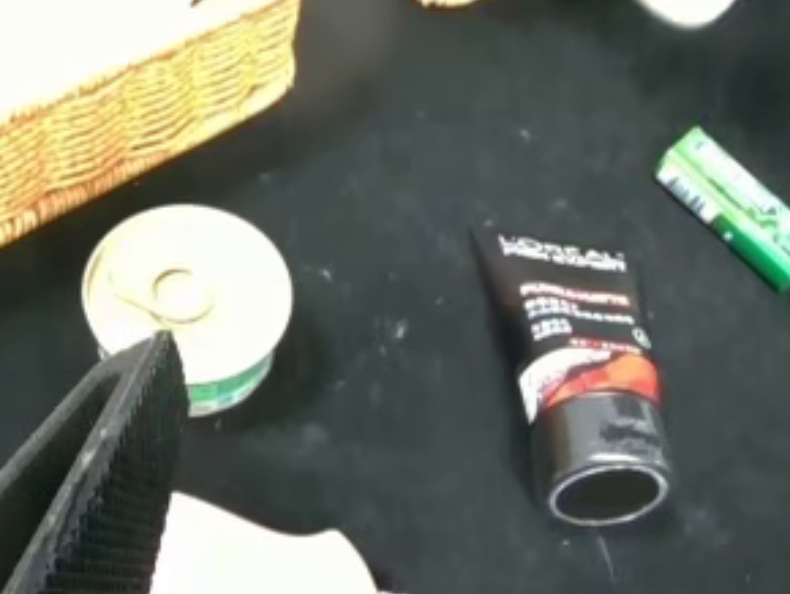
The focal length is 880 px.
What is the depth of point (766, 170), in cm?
43.0
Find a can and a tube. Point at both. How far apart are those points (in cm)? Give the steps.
Can: pixel (186, 271), depth ≈ 28.8 cm
Tube: pixel (567, 301), depth ≈ 33.4 cm
Difference across the image ≈ 13.2 cm
Depth difference = 33.4 - 28.8 = 4.6 cm
Distance = sqrt(difference across the image^2 + depth difference^2) = sqrt(13.2^2 + 4.6^2) = 14.0 cm
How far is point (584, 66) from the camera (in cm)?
42.7
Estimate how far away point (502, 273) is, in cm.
35.0
